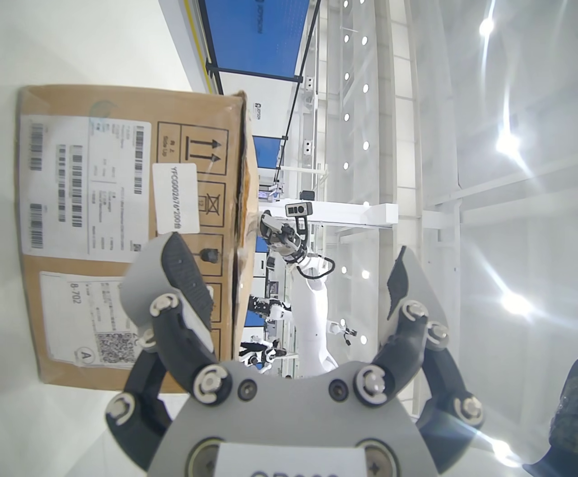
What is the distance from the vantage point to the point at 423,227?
5.036 meters

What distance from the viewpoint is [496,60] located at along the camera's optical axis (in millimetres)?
3232

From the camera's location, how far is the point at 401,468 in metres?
0.045

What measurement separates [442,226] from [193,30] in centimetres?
539.6

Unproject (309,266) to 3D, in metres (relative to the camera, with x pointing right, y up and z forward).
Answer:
(0.035, -0.070, 0.544)

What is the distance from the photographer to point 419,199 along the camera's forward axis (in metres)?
5.097

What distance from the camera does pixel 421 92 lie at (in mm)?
4890

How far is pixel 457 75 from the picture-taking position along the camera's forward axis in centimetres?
399.2

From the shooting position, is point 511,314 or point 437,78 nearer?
point 511,314

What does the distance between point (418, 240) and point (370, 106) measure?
370.6 cm

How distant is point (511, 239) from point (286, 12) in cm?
462.4

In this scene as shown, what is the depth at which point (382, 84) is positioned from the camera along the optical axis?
17.574 feet

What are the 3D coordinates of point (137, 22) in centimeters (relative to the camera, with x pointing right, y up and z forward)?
(-20.7, 28.0, 25.3)

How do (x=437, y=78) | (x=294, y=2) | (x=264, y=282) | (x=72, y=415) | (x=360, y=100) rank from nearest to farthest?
(x=72, y=415), (x=294, y=2), (x=264, y=282), (x=437, y=78), (x=360, y=100)

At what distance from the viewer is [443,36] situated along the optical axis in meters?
4.093

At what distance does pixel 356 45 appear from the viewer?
5.699 m

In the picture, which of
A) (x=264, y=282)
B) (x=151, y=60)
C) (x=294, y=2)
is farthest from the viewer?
(x=264, y=282)

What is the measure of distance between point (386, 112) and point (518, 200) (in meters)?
3.556

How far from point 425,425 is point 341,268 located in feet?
23.046

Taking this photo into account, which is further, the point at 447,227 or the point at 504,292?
the point at 447,227

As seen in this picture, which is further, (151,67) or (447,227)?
(447,227)

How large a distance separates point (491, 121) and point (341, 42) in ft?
15.590

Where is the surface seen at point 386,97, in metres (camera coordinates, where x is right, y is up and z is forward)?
(2.306, 3.584, 5.342)
